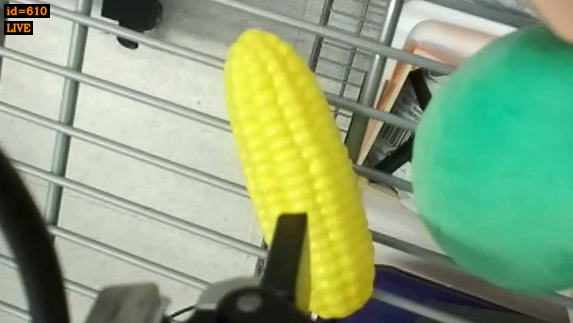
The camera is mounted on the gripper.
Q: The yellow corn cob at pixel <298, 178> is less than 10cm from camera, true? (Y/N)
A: N
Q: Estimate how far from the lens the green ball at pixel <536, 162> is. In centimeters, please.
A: 15.5cm
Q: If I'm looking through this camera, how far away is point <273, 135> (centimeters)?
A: 19.5cm
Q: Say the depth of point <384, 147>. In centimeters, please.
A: 58.8cm
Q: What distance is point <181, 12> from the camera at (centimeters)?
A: 98.3cm
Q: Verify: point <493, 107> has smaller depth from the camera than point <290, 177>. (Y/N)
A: Y
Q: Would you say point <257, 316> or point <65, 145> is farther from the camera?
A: point <65, 145>
